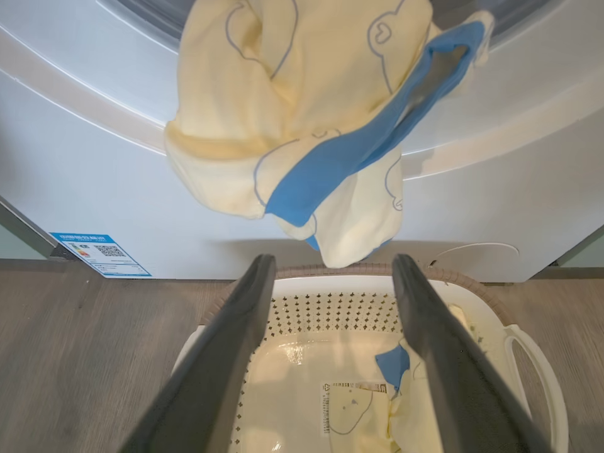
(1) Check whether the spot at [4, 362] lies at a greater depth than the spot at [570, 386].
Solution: Yes.
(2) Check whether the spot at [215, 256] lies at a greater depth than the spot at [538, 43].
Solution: Yes.
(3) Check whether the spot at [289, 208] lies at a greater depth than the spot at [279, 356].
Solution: No.
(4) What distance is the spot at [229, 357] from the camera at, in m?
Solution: 0.073
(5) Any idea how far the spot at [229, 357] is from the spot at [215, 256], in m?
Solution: 0.321
